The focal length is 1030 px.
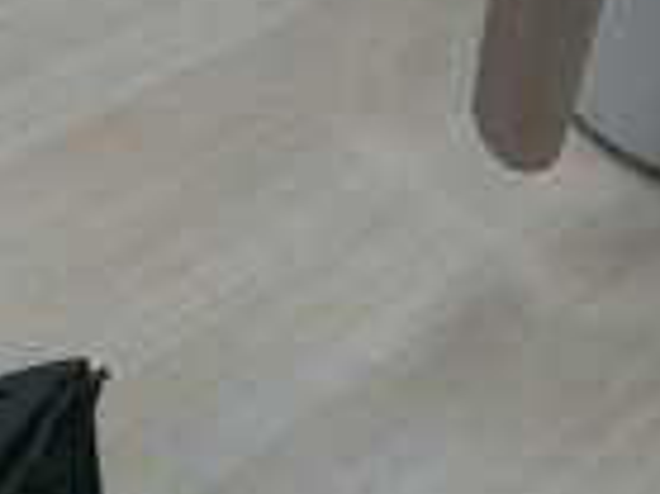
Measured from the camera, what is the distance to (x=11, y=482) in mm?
78

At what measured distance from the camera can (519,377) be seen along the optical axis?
0.163 meters

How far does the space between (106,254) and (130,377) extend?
27 mm

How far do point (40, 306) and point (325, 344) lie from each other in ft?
0.159

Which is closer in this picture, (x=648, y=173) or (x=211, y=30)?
(x=648, y=173)

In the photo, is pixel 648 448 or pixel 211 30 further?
pixel 211 30

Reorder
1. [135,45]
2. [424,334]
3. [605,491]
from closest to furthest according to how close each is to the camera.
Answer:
[605,491] < [424,334] < [135,45]

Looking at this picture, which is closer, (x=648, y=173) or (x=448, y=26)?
(x=648, y=173)

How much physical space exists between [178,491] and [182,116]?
82 mm

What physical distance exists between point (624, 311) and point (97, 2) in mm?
131

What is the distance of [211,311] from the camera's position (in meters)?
0.173

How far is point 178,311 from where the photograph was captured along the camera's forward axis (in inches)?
6.83

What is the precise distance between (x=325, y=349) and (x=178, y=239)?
0.035 metres

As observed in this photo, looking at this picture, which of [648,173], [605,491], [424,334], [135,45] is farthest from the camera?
[135,45]

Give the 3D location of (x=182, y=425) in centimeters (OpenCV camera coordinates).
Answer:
(-2.3, 2.8, 15.9)

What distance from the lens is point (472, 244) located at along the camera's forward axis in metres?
0.182

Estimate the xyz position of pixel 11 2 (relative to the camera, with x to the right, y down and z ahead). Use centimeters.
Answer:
(-6.8, -5.2, 23.0)

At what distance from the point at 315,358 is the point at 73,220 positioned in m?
0.053

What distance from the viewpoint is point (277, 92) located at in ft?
0.687

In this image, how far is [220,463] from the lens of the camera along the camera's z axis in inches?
6.07

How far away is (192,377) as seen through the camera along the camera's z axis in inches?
6.49

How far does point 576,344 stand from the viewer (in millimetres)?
167

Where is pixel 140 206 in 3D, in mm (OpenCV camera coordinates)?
(-34, -7, 190)
